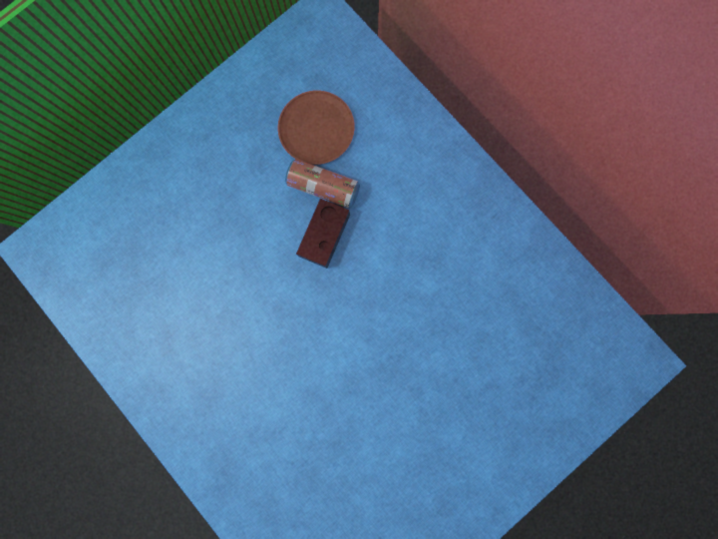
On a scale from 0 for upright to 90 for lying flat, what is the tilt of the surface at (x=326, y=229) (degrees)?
90
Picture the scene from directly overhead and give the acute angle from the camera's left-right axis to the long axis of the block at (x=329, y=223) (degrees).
67
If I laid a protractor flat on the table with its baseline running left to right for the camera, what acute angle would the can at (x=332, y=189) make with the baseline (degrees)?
21
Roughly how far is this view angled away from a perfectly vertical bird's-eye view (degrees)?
6
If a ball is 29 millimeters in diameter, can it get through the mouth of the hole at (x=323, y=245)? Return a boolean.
false
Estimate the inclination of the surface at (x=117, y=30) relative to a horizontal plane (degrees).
90
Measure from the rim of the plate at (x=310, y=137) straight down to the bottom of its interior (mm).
8
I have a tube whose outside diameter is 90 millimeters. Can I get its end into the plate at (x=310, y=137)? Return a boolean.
true
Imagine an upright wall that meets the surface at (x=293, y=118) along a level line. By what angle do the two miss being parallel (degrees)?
88
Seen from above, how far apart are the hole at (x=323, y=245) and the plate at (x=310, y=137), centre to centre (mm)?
241
